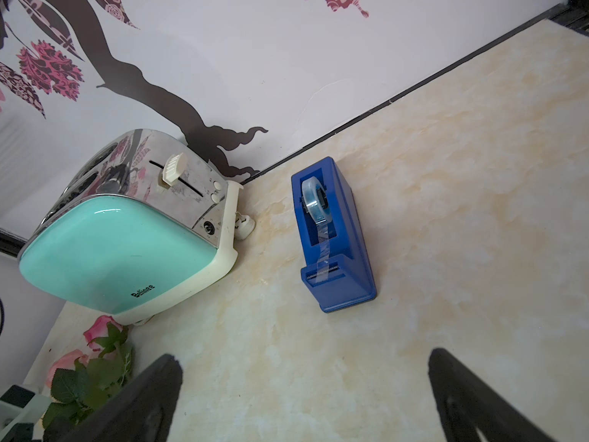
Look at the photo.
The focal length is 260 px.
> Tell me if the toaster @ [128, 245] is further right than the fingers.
no
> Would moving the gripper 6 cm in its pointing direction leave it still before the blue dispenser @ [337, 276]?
yes
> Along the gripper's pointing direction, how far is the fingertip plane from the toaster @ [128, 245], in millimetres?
203 mm
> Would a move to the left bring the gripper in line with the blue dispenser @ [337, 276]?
no
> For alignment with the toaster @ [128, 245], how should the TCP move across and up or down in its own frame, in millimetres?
216 mm to the left / 78 mm down
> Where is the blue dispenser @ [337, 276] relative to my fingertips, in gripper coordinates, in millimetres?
29 mm to the right / 60 mm down / 128 mm forward
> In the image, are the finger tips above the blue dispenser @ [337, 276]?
no
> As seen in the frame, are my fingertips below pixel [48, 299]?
yes
